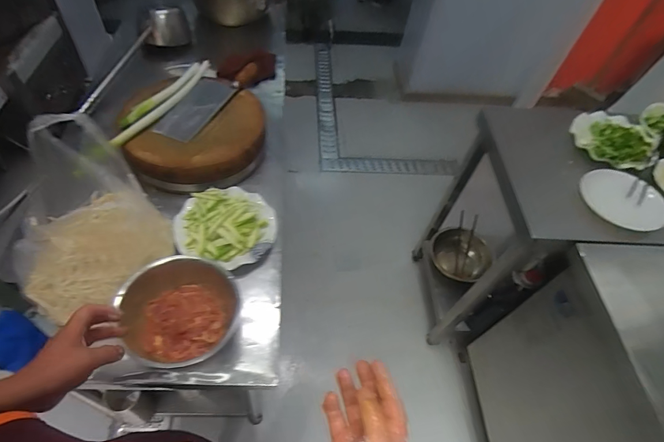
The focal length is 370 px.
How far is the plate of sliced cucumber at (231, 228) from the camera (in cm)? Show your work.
Opposite edges: (172, 228), (277, 228)
True size ≈ 23.3 cm
Size in pixels = 277 − 172 = 105 px
Distance from the camera = focal length × true size ÷ size in pixels = 370 × 23.3 ÷ 105 = 82.1 cm
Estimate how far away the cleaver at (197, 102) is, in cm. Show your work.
Opposite edges: (172, 139), (251, 63)
True size ≈ 29.3 cm
Size in pixels = √((251 − 172)² + (139 − 63)²) = 110 px
Distance from the camera = focal length × true size ÷ size in pixels = 370 × 29.3 ÷ 110 = 98.6 cm
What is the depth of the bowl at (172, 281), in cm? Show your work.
Opposite edges: (112, 304), (240, 304)
True size ≈ 23.5 cm
Size in pixels = 240 − 112 = 128 px
Distance from the camera = focal length × true size ÷ size in pixels = 370 × 23.5 ÷ 128 = 67.9 cm
